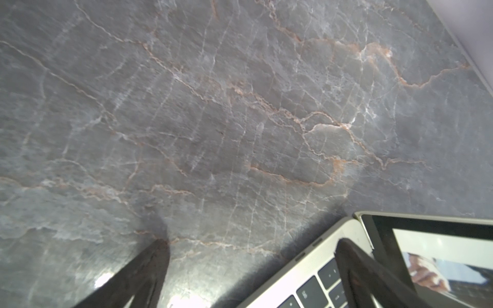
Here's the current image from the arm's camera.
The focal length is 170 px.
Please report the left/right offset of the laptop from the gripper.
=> Just about 0.105 metres to the right.
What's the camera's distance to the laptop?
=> The camera is 0.098 metres from the laptop.
